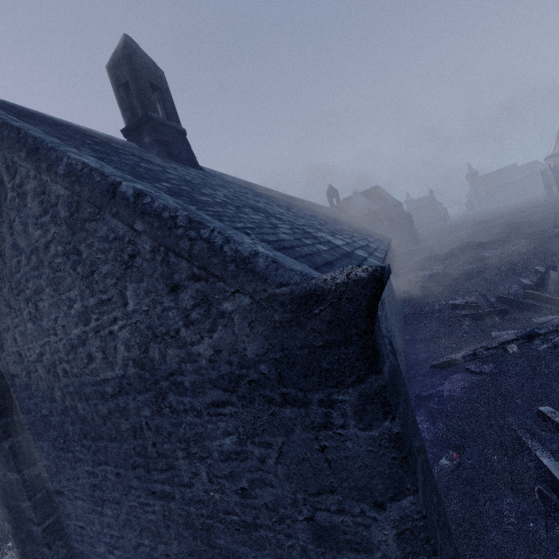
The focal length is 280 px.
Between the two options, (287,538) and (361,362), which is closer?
(361,362)

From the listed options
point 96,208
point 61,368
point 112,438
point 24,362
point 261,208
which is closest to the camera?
point 96,208

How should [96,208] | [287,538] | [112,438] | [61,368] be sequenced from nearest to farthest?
[287,538] < [96,208] < [112,438] < [61,368]

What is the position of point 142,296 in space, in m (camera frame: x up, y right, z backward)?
(-0.16, -1.25, -2.55)

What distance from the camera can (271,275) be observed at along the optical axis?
2.00 metres

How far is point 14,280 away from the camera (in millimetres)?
3557

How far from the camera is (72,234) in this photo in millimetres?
2844

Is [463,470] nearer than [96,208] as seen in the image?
No

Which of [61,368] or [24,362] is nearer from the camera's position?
[61,368]

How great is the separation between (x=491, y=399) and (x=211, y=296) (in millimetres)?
4773

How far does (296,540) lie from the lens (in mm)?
2248

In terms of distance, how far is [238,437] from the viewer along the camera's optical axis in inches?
92.9

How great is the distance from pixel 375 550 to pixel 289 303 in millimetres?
1818

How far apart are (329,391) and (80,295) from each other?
2.74 metres

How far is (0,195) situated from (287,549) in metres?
4.80

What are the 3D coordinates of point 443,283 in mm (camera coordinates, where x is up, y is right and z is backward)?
(-179, 7462, -12734)

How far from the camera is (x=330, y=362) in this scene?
186 cm

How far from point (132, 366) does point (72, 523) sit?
137 inches

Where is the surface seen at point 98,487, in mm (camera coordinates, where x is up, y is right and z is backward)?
(-2687, -2338, -3605)

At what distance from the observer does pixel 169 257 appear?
2.32 meters

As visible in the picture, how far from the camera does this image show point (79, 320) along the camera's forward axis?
10.1 ft

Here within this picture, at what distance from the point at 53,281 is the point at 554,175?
78.0m

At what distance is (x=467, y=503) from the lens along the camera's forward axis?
3.21m
